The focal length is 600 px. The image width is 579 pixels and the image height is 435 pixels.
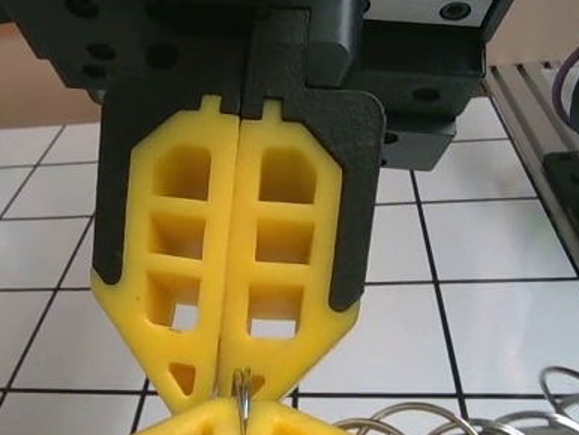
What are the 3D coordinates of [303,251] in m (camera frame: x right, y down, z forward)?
(0.003, 0.007, 0.116)

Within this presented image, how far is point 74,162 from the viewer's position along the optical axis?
63.5 centimetres

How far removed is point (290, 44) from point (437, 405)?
28.2 cm

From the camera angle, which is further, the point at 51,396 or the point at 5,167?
the point at 5,167

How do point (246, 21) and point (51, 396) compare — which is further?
point (51, 396)

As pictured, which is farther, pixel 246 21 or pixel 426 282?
pixel 426 282

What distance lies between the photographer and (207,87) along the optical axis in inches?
4.38

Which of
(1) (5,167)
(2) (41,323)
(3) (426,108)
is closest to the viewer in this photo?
(3) (426,108)

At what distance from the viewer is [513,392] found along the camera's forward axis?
36.9 centimetres

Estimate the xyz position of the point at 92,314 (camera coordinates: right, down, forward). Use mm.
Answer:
(-152, 75, 446)

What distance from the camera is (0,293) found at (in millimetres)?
473

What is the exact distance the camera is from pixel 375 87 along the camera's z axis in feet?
0.458

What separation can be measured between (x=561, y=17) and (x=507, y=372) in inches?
19.12

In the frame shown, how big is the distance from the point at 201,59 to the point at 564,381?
343 millimetres

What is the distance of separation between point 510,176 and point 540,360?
21.0 cm

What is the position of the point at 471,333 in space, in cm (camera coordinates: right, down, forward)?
(12.0, 7.7, 40.7)

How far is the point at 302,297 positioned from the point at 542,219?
1.425 feet

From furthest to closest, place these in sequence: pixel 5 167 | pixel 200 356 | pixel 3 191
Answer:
pixel 5 167
pixel 3 191
pixel 200 356

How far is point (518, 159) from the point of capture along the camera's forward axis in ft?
1.860

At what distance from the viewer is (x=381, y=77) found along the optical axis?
0.135 metres

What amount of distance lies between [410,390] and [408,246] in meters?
0.138

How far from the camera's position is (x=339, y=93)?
0.110 metres

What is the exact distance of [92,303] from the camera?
457 mm
